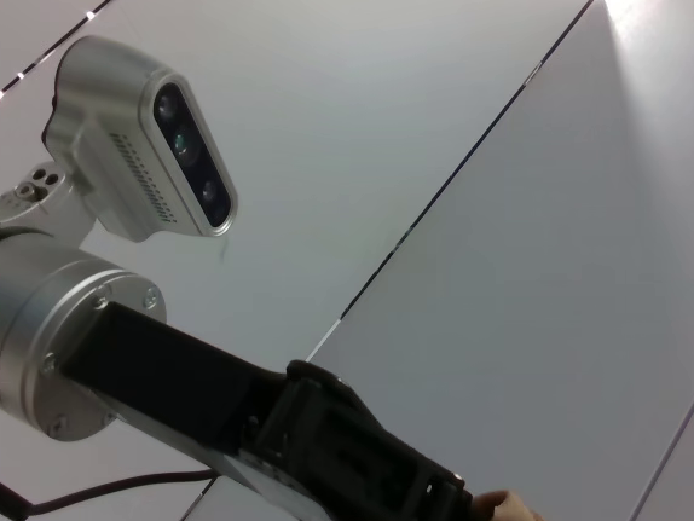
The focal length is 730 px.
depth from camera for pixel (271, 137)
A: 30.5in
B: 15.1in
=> A
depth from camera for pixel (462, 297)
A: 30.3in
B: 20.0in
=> A
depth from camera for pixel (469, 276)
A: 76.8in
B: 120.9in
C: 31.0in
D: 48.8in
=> C
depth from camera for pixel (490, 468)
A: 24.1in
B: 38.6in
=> A
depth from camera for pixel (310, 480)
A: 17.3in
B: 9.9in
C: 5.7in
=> B
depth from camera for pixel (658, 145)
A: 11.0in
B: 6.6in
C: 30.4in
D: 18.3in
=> C
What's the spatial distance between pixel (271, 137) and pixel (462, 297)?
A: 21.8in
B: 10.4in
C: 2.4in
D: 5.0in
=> B
